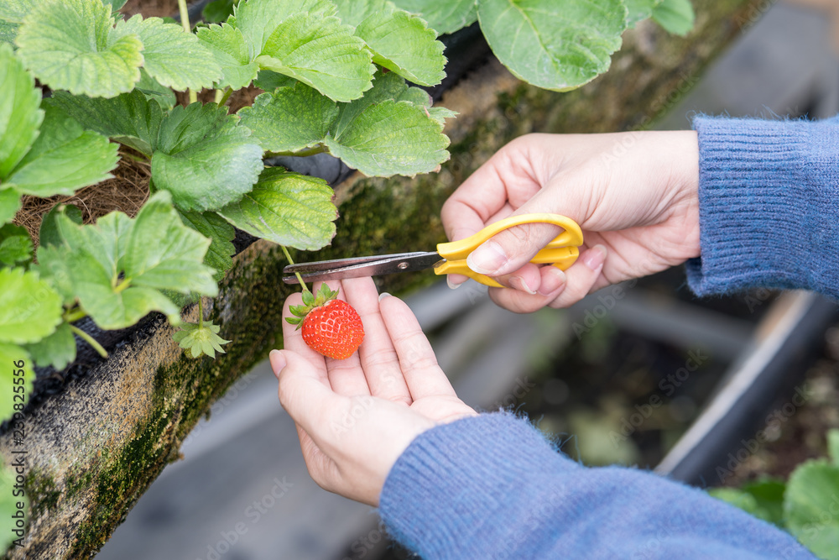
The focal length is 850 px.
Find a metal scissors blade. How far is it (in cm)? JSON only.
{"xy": [362, 266], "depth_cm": 46.2}
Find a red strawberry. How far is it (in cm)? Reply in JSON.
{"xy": [328, 323], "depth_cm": 43.2}
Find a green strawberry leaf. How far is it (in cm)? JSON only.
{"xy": [355, 126], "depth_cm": 41.8}
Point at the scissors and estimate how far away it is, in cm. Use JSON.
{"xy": [446, 256], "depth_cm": 47.8}
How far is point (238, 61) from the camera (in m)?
0.395
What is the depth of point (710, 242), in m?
0.542
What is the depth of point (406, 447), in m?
0.403
